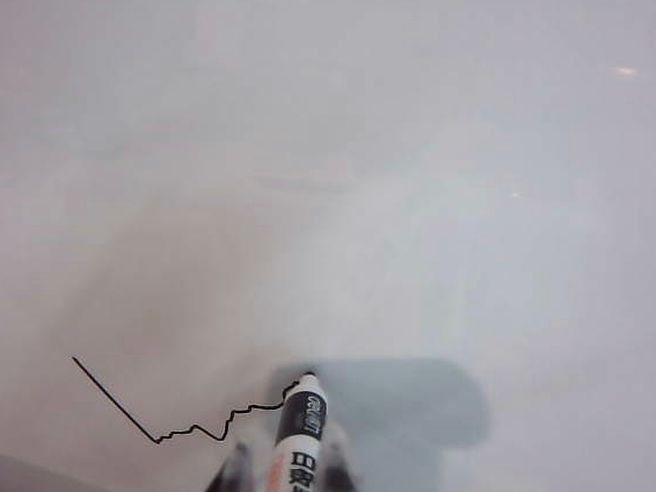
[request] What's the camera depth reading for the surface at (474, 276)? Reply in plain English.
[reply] The distance between the lens and the surface at (474, 276) is 148 mm.
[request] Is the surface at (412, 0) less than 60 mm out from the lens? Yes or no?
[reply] no
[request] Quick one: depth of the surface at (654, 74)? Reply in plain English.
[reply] The surface at (654, 74) sits 107 mm from the camera.
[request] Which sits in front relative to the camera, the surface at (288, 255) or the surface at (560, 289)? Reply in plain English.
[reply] Between the surface at (288, 255) and the surface at (560, 289), the lens is nearest to the surface at (560, 289).
